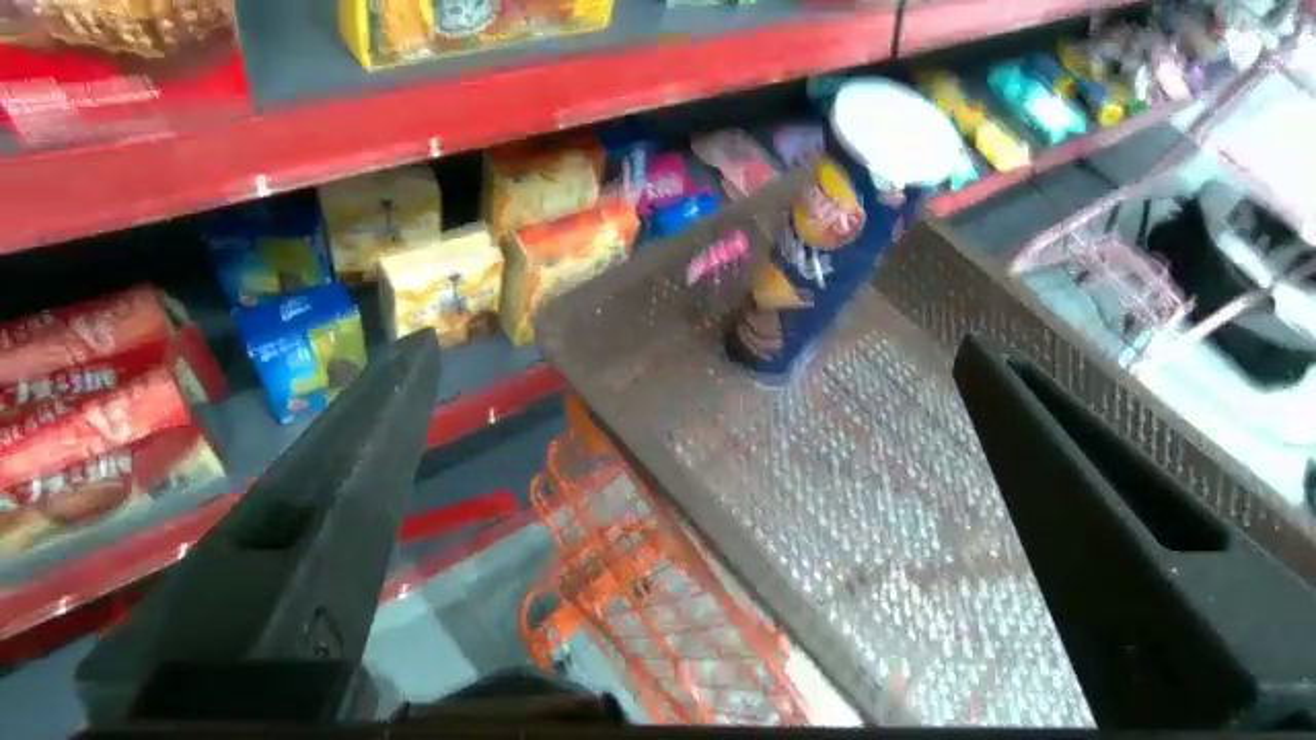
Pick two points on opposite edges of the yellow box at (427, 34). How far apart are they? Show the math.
True size ≈ 14.4 cm
Edges: (342, 34), (572, 34)
Size in the image = 572 - 342 = 230 px
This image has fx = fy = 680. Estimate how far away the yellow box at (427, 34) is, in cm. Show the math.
Depth = focal length × true size / size in the image = 680 × 14.4 / 230 = 42.6 cm
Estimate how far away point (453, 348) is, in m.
0.76
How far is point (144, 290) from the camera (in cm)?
57.4
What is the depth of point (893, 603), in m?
0.47
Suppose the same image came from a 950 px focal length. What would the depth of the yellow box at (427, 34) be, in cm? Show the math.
Depth = focal length × true size / size in the image = 950 × 14.4 / 230 = 59.5 cm
